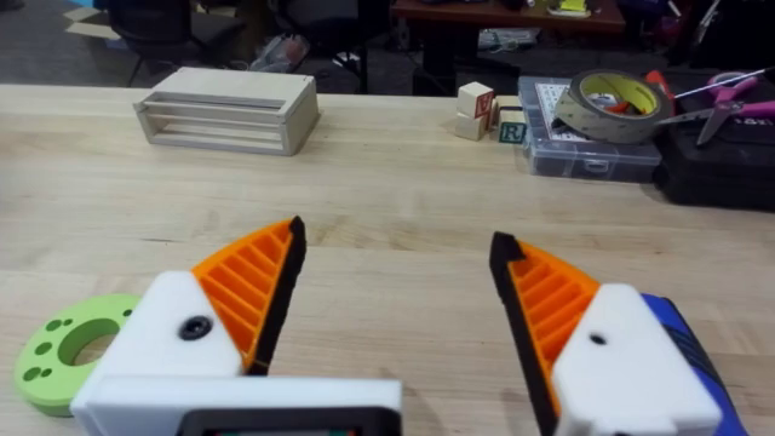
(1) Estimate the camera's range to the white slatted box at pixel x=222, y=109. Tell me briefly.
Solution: 51.6 centimetres.
